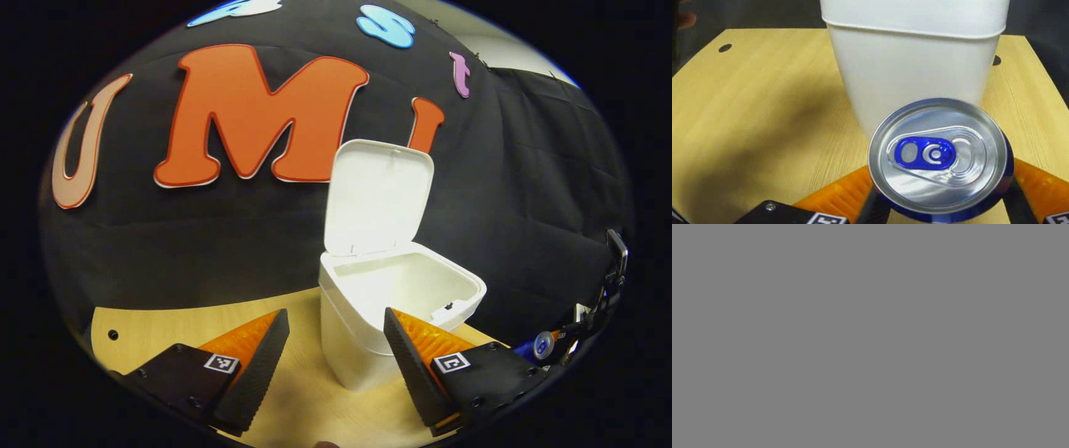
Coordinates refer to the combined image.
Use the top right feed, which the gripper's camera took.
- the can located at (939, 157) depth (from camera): 4 in
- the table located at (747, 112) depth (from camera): 19 in
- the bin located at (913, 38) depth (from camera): 8 in
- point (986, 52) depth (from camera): 8 in
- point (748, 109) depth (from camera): 19 in
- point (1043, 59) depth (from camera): 22 in
